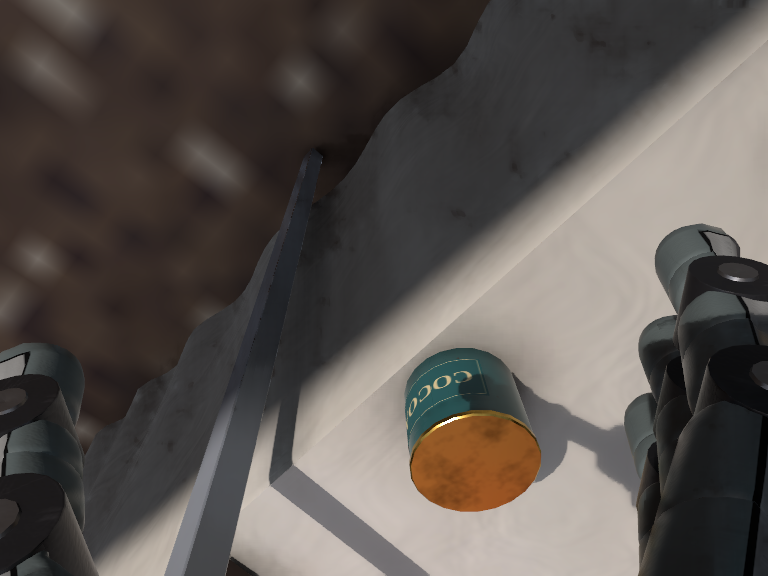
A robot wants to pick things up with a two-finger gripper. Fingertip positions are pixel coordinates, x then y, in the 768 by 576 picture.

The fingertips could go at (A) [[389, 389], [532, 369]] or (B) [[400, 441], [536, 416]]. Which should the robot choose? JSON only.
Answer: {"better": "B", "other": "slips"}

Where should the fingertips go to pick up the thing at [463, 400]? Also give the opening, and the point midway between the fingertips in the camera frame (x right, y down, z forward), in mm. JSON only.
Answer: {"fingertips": [[401, 445], [536, 418]], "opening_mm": 90, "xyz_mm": [56, 95, 394]}

